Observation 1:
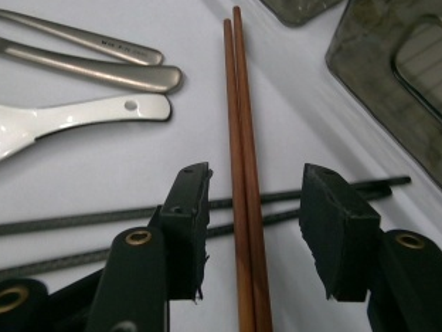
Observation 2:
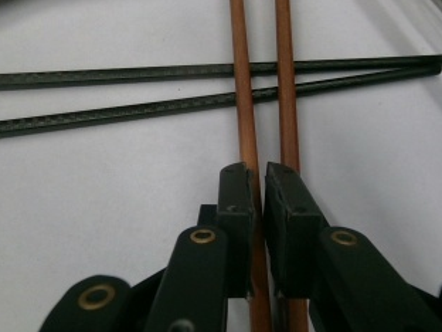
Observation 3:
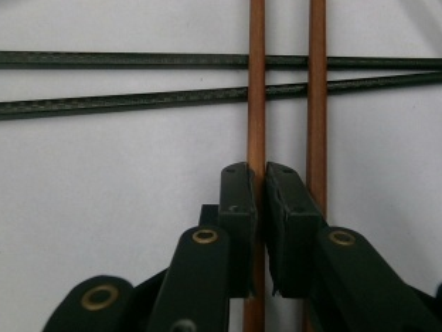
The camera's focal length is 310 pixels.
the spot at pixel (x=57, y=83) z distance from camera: 4.7 inches
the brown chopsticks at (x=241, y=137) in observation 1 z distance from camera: 6.2 inches
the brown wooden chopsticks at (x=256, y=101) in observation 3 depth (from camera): 4.3 inches
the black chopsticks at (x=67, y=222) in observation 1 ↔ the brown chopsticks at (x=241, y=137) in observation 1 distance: 3.7 inches
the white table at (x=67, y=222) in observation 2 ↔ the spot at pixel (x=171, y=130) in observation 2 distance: 2.1 inches
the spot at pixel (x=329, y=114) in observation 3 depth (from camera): 4.6 inches
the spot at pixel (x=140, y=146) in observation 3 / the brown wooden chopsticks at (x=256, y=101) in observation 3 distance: 1.8 inches
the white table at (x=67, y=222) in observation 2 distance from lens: 4.5 inches
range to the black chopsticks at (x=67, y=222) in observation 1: 5.8 inches
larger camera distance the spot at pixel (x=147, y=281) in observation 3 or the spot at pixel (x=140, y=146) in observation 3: the spot at pixel (x=140, y=146) in observation 3
